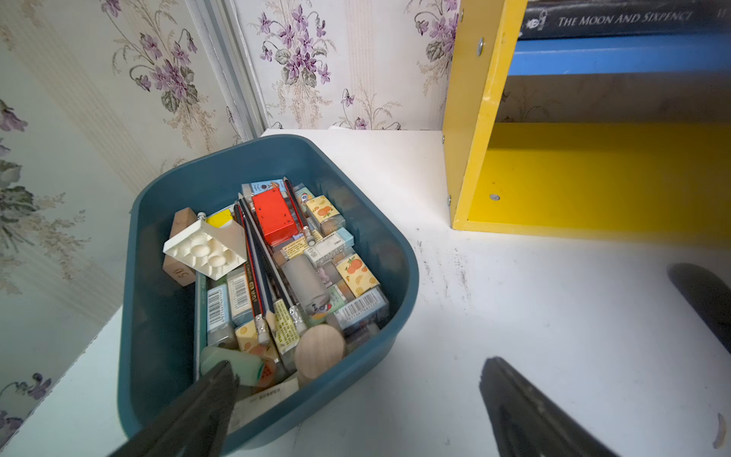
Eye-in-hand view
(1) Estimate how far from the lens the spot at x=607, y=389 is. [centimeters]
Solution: roughly 15.7 centimeters
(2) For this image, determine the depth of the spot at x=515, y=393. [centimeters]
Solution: roughly 7.6 centimeters
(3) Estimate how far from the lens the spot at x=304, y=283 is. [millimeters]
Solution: roughly 187 millimeters
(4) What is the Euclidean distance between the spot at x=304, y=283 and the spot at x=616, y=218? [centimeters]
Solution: roughly 28.5 centimeters
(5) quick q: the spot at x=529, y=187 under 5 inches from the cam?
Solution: no
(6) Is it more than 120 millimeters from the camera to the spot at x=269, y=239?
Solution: yes
